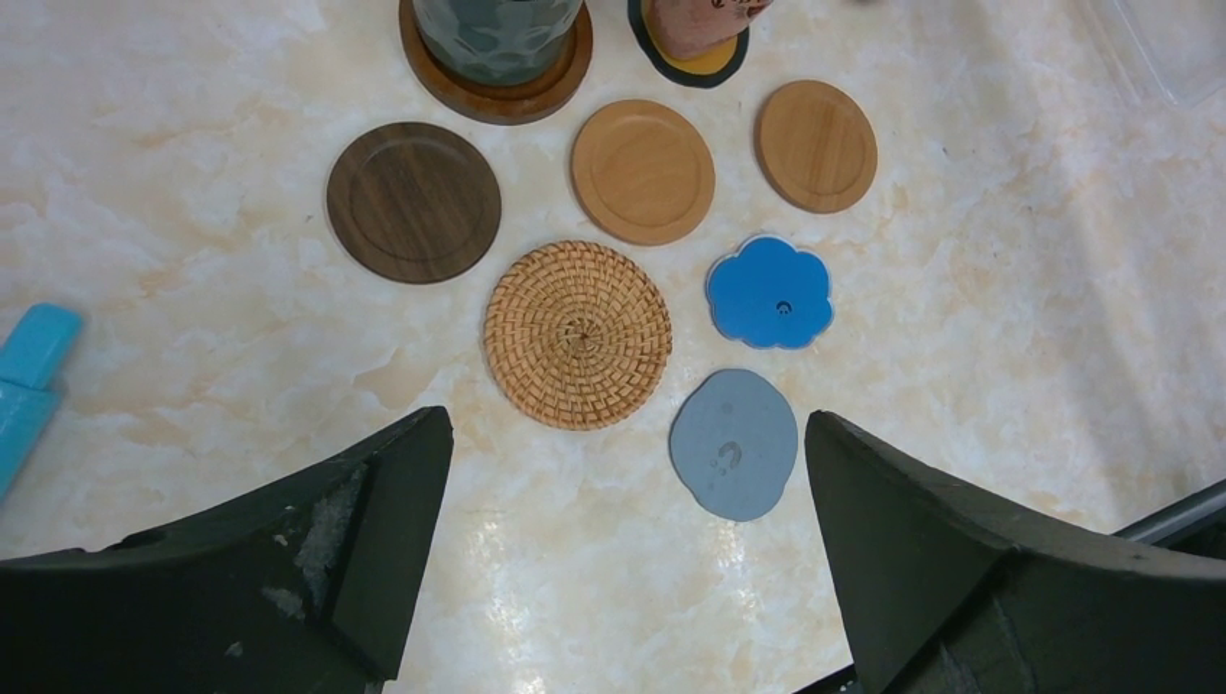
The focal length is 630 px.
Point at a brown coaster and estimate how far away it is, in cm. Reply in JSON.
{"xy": [415, 201], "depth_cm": 33.7}
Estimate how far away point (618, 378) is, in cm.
35.8
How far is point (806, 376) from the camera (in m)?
0.397
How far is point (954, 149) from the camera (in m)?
0.450
